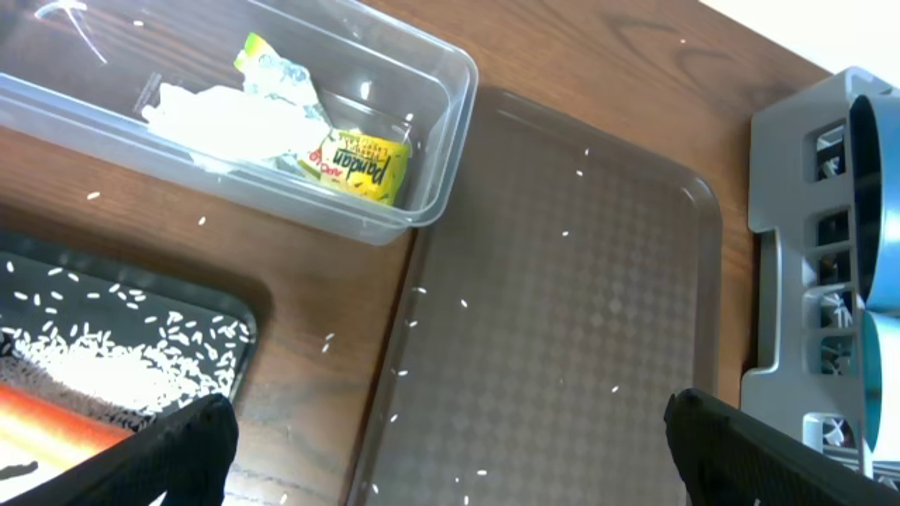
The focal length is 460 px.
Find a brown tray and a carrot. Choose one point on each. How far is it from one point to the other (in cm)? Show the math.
Brown tray: pixel (554, 332), depth ≈ 38.5 cm
Carrot: pixel (58, 435), depth ≈ 24.7 cm
Difference in the image plane ≈ 30.3 cm
Depth difference = 38.5 − 24.7 = 13.8 cm
Total distance = √(difference in the image plane² + depth difference²) = √(30.3² + 13.8²) = 33.3 cm
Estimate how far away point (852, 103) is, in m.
0.433
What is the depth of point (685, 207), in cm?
46.6
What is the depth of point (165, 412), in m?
0.285
